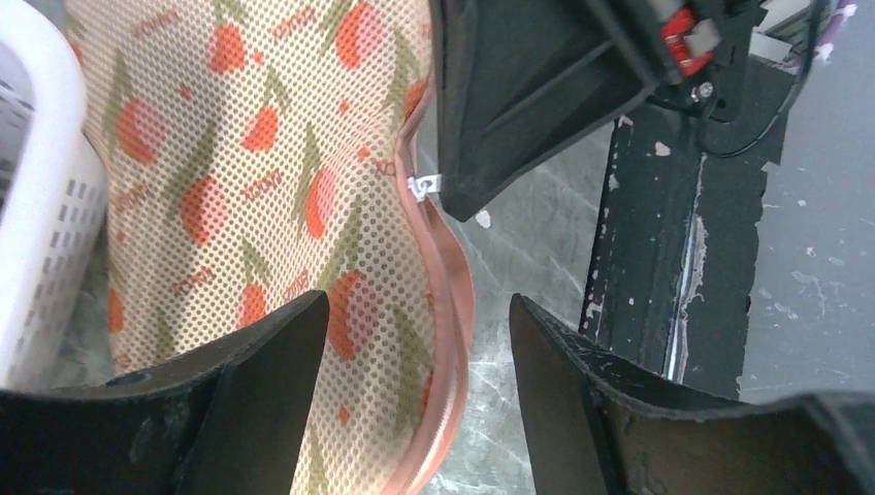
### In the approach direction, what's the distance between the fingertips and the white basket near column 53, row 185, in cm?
Close to 1.9 cm.

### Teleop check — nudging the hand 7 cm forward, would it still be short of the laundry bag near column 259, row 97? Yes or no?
Yes.

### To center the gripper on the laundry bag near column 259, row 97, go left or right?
I'd say left.

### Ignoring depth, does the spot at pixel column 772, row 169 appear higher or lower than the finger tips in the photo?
The spot at pixel column 772, row 169 is higher in the photo.

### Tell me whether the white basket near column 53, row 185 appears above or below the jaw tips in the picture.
The white basket near column 53, row 185 appears above the jaw tips in the picture.

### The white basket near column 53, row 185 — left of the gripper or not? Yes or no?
Yes.

